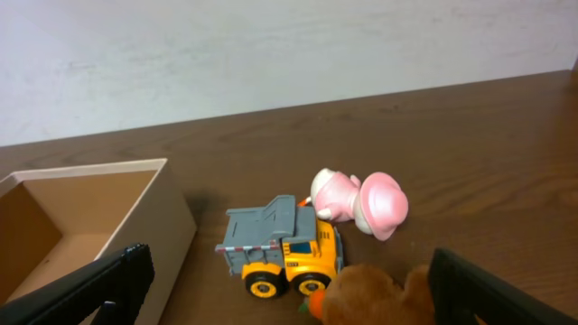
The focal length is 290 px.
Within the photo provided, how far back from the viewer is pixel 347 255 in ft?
0.944

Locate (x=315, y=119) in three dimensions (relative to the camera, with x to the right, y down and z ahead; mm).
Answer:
(54, -78, 546)

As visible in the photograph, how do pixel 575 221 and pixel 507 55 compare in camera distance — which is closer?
pixel 575 221

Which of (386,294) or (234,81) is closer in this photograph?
(386,294)

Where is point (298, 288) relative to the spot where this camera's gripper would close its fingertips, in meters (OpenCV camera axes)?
(0.010, 0.070, 0.147)

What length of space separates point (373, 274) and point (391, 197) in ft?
0.333

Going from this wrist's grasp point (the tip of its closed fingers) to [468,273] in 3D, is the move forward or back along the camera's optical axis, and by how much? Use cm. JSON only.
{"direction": "back", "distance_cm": 1.9}

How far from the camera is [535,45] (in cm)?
54.9

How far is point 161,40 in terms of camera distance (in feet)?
1.768

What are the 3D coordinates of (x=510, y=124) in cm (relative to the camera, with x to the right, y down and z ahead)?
(33.9, -5.6, 43.9)

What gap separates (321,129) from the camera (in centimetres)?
51.2

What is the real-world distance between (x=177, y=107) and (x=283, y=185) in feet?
1.134

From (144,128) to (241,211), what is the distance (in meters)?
0.462

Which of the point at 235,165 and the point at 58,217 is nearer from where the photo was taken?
the point at 58,217

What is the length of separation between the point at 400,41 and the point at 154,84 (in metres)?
0.484

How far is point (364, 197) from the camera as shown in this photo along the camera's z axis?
0.277 metres

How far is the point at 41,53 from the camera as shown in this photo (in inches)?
21.86

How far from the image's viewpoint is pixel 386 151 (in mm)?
427

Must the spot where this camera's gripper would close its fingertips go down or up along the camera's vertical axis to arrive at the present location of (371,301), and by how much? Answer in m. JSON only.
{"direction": "down", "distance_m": 0.050}

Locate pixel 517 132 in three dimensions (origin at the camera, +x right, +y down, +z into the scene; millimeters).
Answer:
(334, -42, 421)

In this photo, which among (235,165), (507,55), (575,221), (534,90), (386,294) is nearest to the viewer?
(386,294)

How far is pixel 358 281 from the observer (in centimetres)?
19.0

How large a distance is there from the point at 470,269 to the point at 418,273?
0.102 m

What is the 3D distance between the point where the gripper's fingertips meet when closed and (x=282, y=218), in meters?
0.143

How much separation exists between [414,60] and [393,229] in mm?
408

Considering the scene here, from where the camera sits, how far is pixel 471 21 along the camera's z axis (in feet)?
1.719

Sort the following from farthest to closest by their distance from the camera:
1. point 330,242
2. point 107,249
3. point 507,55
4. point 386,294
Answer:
1. point 507,55
2. point 330,242
3. point 107,249
4. point 386,294
